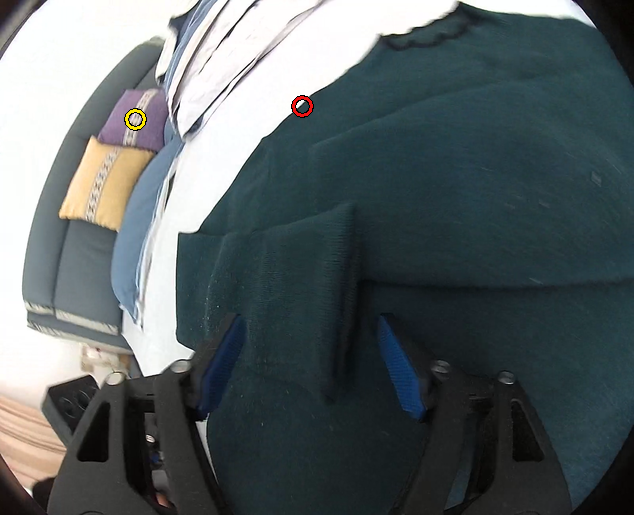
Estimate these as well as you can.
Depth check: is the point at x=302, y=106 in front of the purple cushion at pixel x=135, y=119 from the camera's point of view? Yep.
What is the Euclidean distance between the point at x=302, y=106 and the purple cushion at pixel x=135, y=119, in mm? 1193 millimeters.
